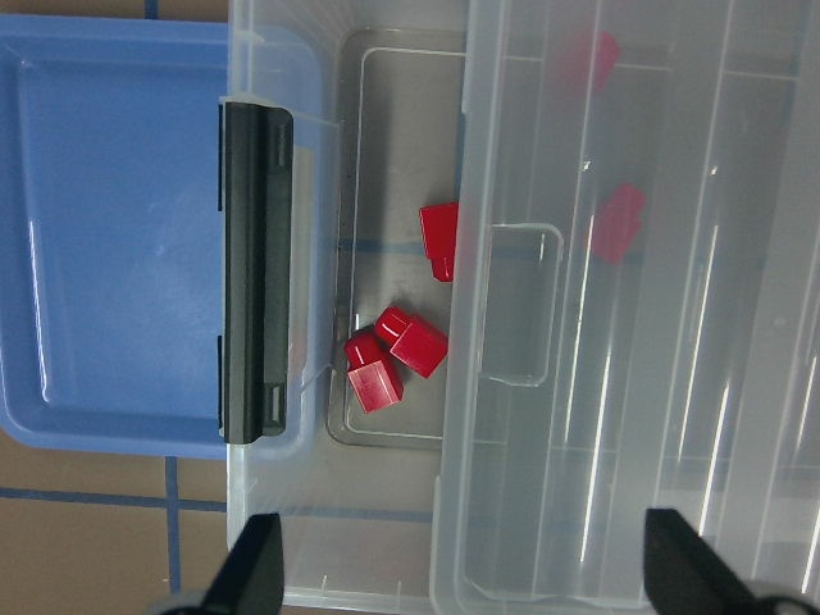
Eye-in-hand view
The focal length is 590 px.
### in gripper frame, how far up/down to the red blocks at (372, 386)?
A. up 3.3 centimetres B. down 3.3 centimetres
B.

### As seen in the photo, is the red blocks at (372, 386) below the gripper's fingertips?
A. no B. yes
A.

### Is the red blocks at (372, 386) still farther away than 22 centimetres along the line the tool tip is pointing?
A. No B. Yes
B.

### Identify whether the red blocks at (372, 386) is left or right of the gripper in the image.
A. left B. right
A.

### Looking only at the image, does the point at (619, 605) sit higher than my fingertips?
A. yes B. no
B.

